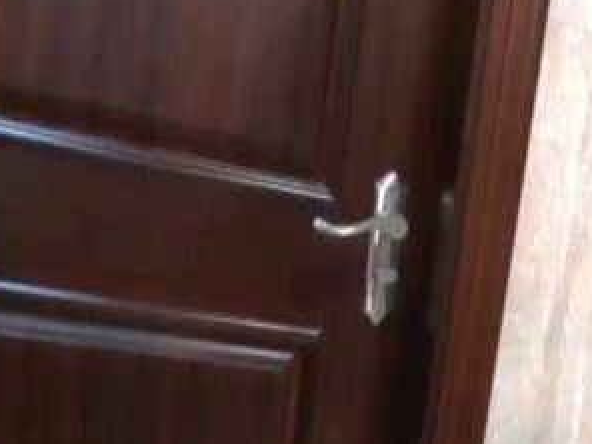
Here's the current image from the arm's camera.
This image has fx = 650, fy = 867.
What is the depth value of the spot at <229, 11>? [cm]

79.1 cm

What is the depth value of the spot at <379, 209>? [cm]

82.4 cm

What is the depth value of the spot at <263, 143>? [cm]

80.7 cm

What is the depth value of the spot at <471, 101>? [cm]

75.0 cm

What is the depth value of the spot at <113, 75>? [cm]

77.9 cm

